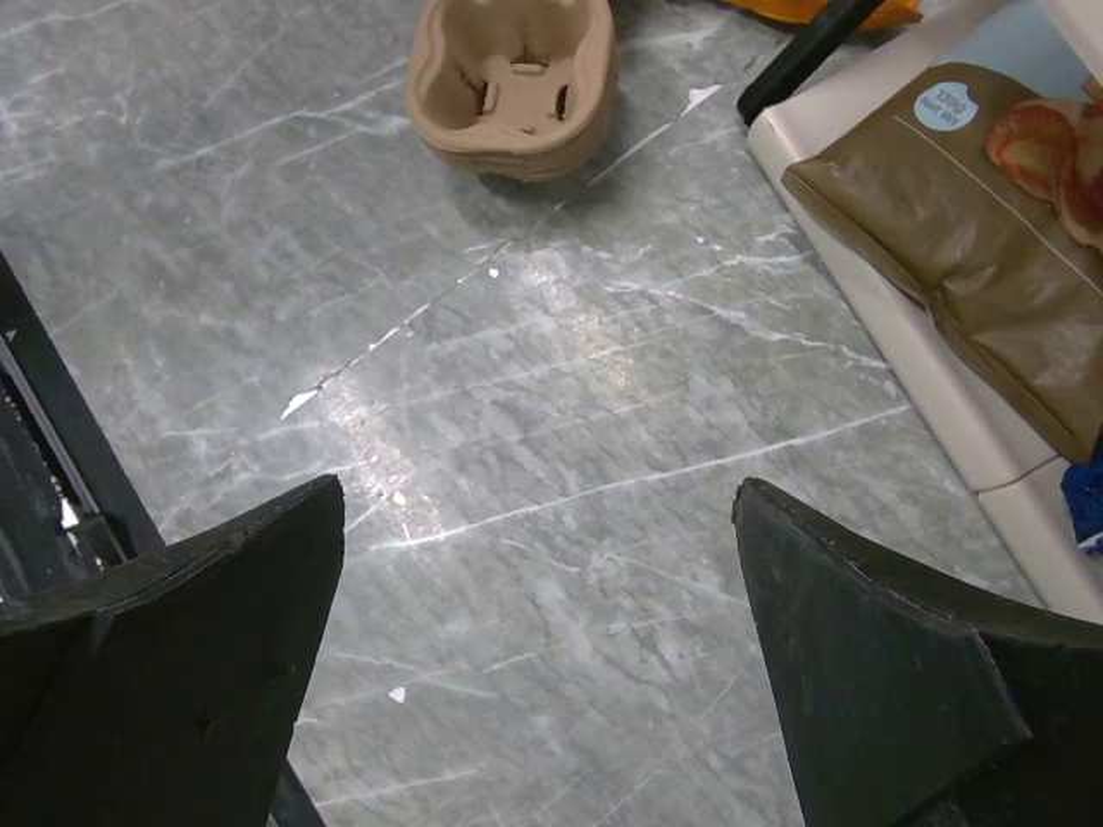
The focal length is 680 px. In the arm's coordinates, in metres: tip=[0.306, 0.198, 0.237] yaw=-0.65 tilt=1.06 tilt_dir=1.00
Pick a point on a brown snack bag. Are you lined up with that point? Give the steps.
Brown snack bag: pixel (967, 188)
Going straight down, the gripper lands at: (613, 518)
Error right in the image ≈ 0.169 m
Error up in the image ≈ 0.148 m
Image right, in the arm's axes = (cos(yaw), sin(yaw)) = (cos(-0.65), sin(-0.65)) = (0.796, -0.605)
Image up, in the arm's axes = (-sin(yaw), cos(yaw)) = (0.605, 0.796)
Move = error right · image right + error up · image up = 0.169 · (0.796, -0.605) + 0.148 · (0.605, 0.796) = (0.224, 0.016) m
New position = tip + move = (0.306, 0.198) + (0.224, 0.016) = (0.530, 0.214) m
Distance to move = √(0.224² + 0.016²) = 0.225 m
Lined up (within 0.02 m)? 0.225 ≥ 0.02, so no
